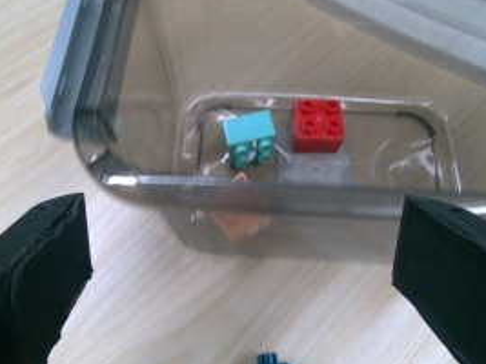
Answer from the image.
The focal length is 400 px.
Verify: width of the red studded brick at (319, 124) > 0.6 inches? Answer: Yes
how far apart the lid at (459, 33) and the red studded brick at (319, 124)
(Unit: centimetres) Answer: 16 centimetres
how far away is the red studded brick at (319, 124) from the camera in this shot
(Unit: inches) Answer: 11 inches
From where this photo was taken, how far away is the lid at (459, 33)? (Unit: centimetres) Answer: 31 centimetres
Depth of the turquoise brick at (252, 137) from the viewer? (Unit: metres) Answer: 0.25 metres
